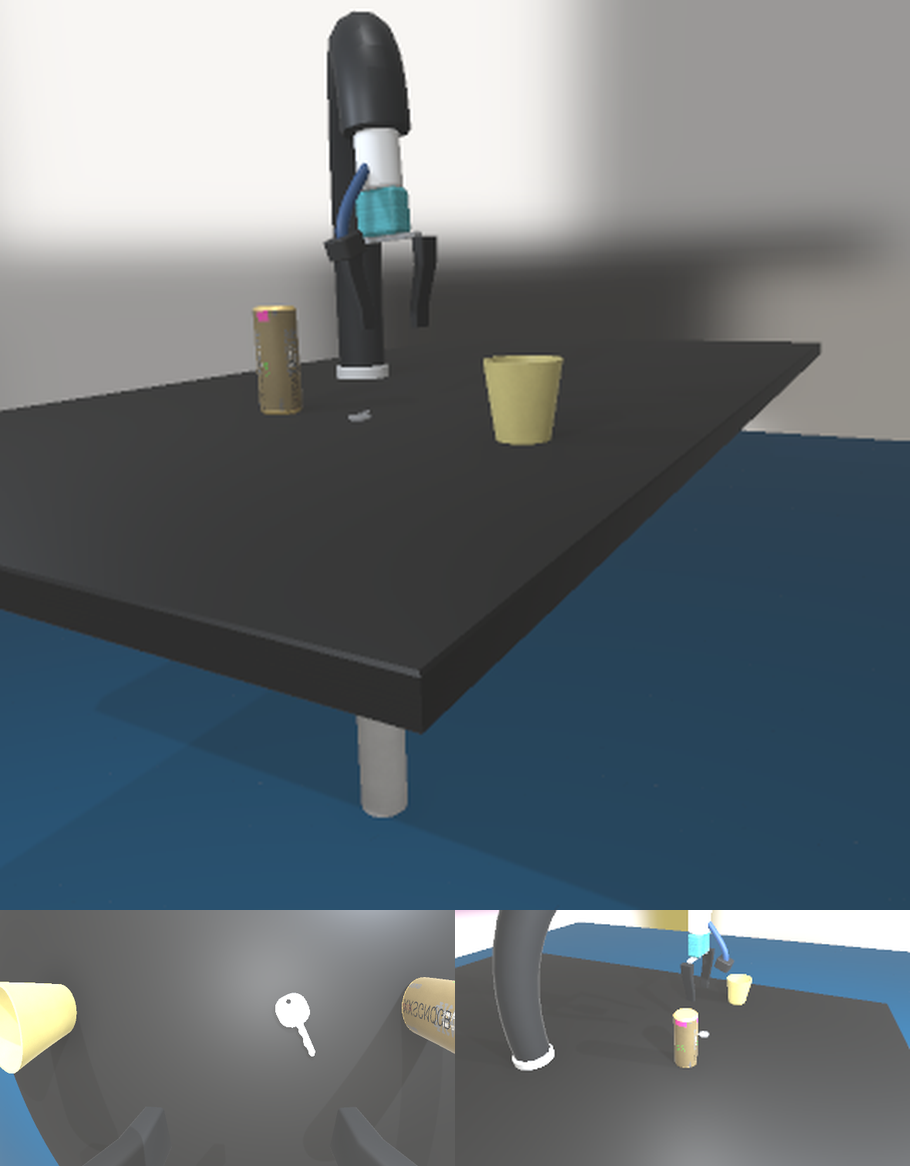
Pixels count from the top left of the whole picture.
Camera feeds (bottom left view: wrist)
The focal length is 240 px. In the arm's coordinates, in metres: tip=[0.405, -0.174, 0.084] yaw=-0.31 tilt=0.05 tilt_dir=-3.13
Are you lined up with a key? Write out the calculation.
Key: at (295, 1016)
Where the gripper would land: (256, 1052)
Offset right in the picture ~ 0.030 m
Offset up in the picture ~ 0.032 m
Picture right, in the arm's axes = (cos(yaw), sin(yaw)) = (cos(-0.31), sin(-0.31)) = (0.952, -0.305)
Picture up, in the arm's axes = (-sin(yaw), cos(yaw)) = (0.305, 0.952)
Move = offset right * picture right + offset up * picture up = 0.030 * (0.952, -0.305) + 0.032 * (0.305, 0.952) = (0.038, 0.021) m
Goal = tip + move = (0.405, -0.174) + (0.038, 0.021) = (0.443, -0.153) m
Distance to move = sqrt(0.038**2 + 0.021**2) = 0.043 m
Lined up (within 0.02 m)? 0.043 >= 0.02, so no
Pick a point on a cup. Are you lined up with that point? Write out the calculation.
Cup: at (36, 1020)
Where the gripper would land: (256, 1052)
Offset right in the picture ~ -0.172 m
Offset up in the picture ~ 0.047 m
Picture right, in the arm's axes = (cos(yaw), sin(yaw)) = (cos(-0.31), sin(-0.31)) = (0.952, -0.305)
Picture up, in the arm's axes = (-sin(yaw), cos(yaw)) = (0.305, 0.952)
Move = offset right * picture right + offset up * picture up = -0.172 * (0.952, -0.305) + 0.047 * (0.305, 0.952) = (-0.149, 0.097) m
Goal = tip + move = (0.405, -0.174) + (-0.149, 0.097) = (0.256, -0.077) m
Distance to move = sqrt((-0.149)**2 + 0.097**2) = 0.178 m
Lined up (within 0.02 m)? 0.178 >= 0.02, so no
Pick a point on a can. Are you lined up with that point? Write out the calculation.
Can: at (453, 1017)
Where the gripper would land: (256, 1052)
Offset right in the picture ~ 0.126 m
Offset up in the picture ~ 0.049 m
Picture right, in the arm's axes = (cos(yaw), sin(yaw)) = (cos(-0.31), sin(-0.31)) = (0.952, -0.305)
Picture up, in the arm's axes = (-sin(yaw), cos(yaw)) = (0.305, 0.952)
Move = offset right * picture right + offset up * picture up = 0.126 * (0.952, -0.305) + 0.049 * (0.305, 0.952) = (0.135, 0.008) m
Goal = tip + move = (0.405, -0.174) + (0.135, 0.008) = (0.540, -0.166) m
Distance to move = sqrt(0.135**2 + 0.008**2) = 0.135 m
Lined up (within 0.02 m)? 0.135 >= 0.02, so no
